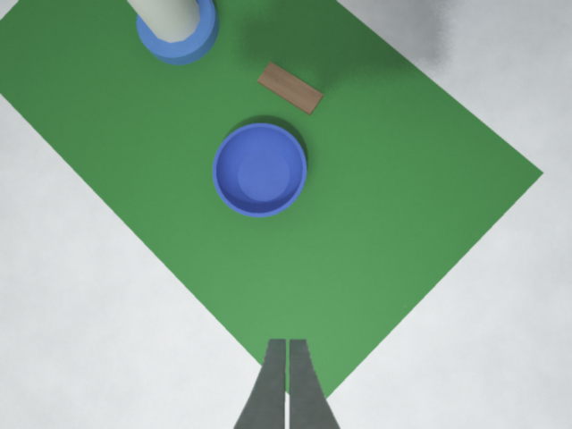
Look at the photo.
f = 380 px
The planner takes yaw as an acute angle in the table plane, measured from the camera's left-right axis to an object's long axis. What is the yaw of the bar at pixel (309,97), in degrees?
35
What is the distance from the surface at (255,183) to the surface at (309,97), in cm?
11
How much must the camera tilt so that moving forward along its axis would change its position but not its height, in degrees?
82
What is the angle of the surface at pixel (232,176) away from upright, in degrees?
47
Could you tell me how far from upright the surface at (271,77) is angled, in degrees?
90
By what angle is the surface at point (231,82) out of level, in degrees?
0
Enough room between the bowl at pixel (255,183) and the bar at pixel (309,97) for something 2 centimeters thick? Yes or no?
Yes
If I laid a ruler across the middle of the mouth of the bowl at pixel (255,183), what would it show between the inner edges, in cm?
9
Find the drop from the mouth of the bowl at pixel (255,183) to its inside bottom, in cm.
3
